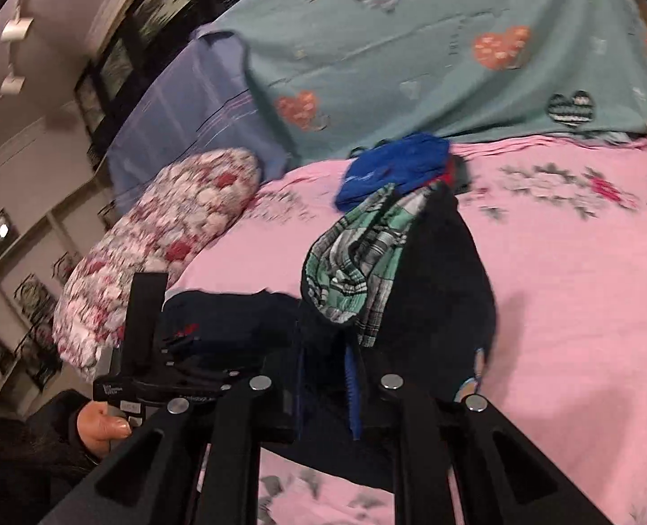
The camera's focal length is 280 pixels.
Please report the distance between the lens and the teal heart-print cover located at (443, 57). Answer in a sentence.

It's roughly 0.471 m from the lens.

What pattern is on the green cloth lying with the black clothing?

A plaid check

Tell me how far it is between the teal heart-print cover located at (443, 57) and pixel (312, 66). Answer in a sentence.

That's roughly 0.350 m.

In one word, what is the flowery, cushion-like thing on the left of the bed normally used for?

Resting

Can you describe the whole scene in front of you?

A heap of dark clothing, with a green plaid piece and a blue piece, lies on a pink floral sheet. Behind it are a teal cover with hearts, a blue cloth and a flowery cushion. Black gripper parts fill the bottom of the view, and a person's hand shows at the lower left.

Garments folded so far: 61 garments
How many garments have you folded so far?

I have folded 61 garments so far.

